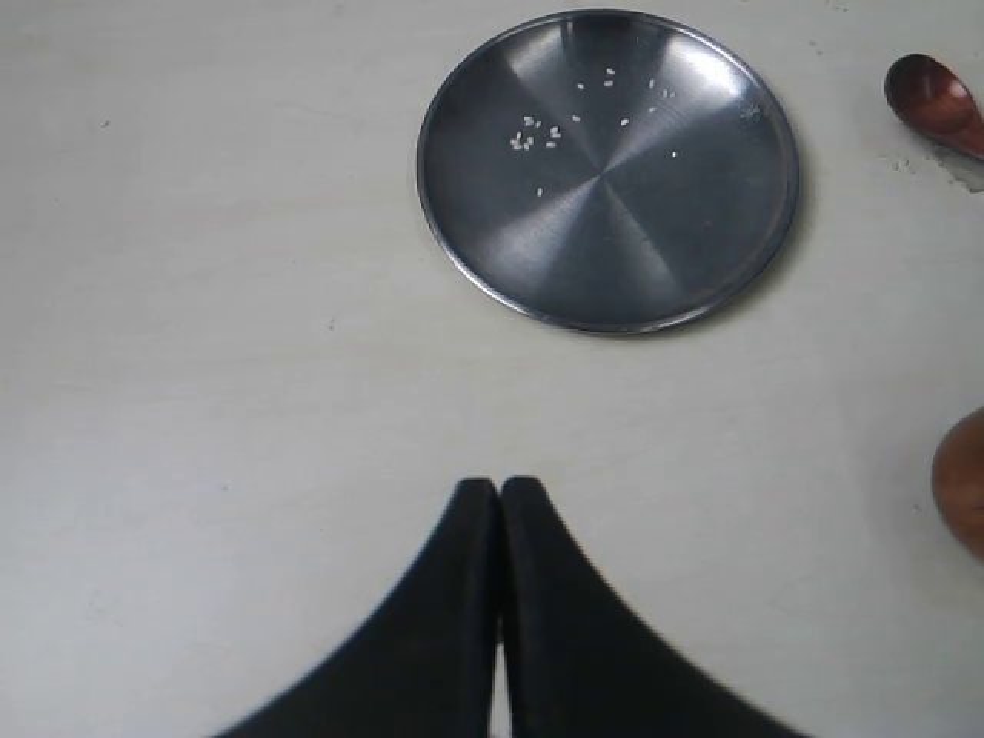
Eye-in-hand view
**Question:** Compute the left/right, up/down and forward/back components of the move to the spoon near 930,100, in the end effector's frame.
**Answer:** 24.7 cm to the right, 4.4 cm up, 34.8 cm forward

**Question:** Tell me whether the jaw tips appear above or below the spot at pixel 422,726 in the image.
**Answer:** Above

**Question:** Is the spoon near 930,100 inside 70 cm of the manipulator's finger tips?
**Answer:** Yes

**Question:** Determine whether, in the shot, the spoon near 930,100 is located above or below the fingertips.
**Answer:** Above

